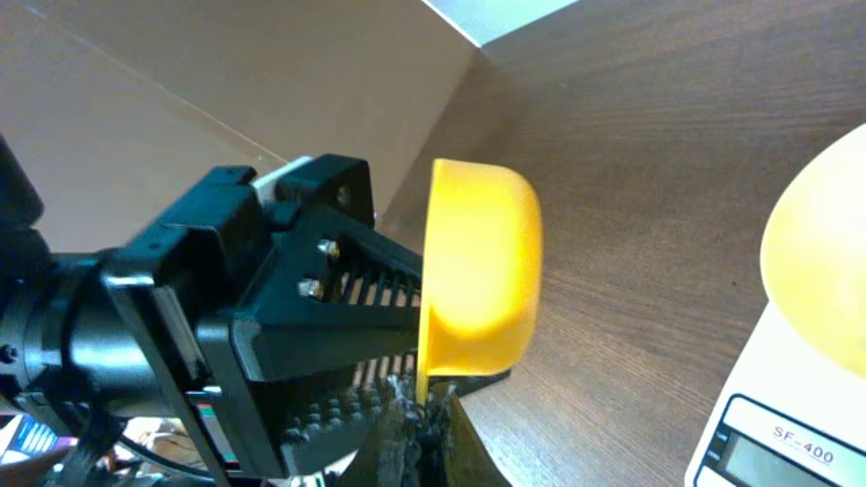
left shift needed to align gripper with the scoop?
no

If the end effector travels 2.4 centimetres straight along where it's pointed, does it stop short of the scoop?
no

